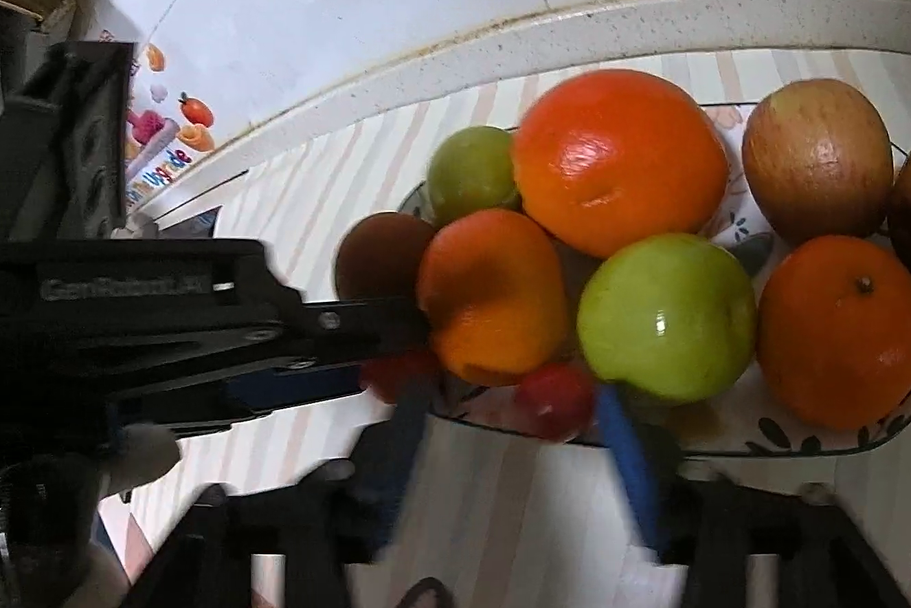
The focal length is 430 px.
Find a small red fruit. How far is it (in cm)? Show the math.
Location: (556, 397)
Edge pixels: (554, 363), (554, 441)
Size in pixels = 441 − 363 = 78 px
Physical size ≈ 2.5 cm
Depth = focal length × physical size ÷ size in pixels = 430 × 2.5 ÷ 78 = 13.8 cm
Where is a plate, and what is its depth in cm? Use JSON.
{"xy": [743, 421], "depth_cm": 11.9}
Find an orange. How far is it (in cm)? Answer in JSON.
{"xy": [617, 158], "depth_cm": 12.7}
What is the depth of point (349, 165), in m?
0.33
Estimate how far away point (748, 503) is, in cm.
6.6
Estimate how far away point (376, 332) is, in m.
0.11
